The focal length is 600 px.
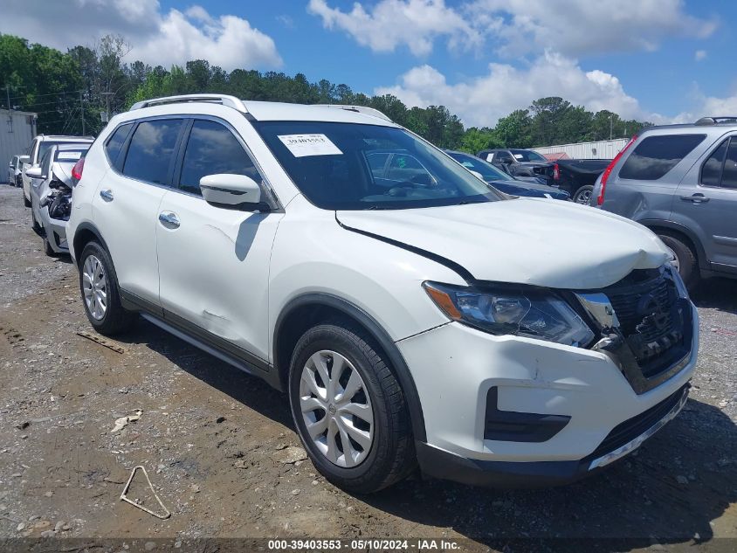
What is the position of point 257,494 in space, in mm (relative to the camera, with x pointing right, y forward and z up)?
(-543, 2937, -1059)

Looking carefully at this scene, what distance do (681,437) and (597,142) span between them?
45.2 m

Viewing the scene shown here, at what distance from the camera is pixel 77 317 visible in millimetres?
5803

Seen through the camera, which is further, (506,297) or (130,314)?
(130,314)

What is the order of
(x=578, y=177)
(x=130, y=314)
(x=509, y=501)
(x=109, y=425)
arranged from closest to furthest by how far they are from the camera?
(x=509, y=501)
(x=109, y=425)
(x=130, y=314)
(x=578, y=177)

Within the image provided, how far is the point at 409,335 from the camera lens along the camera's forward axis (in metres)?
2.44

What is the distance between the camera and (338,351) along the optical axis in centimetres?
273

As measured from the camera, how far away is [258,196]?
3128 millimetres

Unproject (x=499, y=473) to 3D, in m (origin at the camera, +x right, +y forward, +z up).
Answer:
(0.52, 2.36, -0.77)

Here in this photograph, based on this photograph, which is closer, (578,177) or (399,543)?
(399,543)

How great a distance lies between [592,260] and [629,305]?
0.26 m

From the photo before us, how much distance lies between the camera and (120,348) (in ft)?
16.1

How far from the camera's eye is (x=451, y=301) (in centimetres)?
237

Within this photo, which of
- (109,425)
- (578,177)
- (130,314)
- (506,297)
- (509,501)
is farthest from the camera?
(578,177)

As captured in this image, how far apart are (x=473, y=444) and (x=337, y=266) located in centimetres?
96

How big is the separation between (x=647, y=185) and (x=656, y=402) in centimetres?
466

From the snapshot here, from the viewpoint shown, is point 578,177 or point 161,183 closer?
point 161,183

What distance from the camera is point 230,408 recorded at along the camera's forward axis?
3.86 metres

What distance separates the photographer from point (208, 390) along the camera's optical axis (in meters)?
4.14

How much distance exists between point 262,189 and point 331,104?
1.78 m

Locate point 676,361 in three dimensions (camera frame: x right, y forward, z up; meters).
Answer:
(1.41, 2.76, -0.39)

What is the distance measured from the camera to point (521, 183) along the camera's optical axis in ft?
30.2

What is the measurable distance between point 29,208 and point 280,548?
17.4 m
